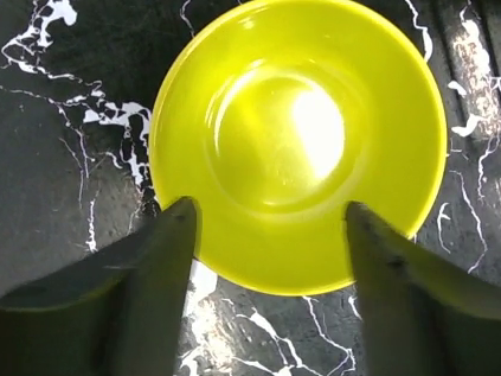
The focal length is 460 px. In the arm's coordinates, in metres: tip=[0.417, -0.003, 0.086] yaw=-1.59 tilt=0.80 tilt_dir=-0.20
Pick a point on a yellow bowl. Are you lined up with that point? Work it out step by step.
Yellow bowl: at (299, 108)
Where the gripper would land if lowered straight down: (249, 182)
Gap right in the picture ≈ 0.022 m
Gap up in the picture ≈ 0.033 m
Picture right, in the arm's axes = (cos(yaw), sin(yaw)) = (cos(-1.59), sin(-1.59)) = (-0.019, -1.000)
Picture up, in the arm's axes = (-sin(yaw), cos(yaw)) = (1.000, -0.019)
Move = gap right × picture right + gap up × picture up = 0.022 × (-0.019, -1.000) + 0.033 × (1.000, -0.019) = (0.033, -0.023) m
Target = tip + move = (0.417, -0.003) + (0.033, -0.023) = (0.450, -0.026) m
Distance to move = √(0.033² + (-0.023)²) = 0.040 m
Lined up (within 0.02 m)? 0.040 ≥ 0.02, so no
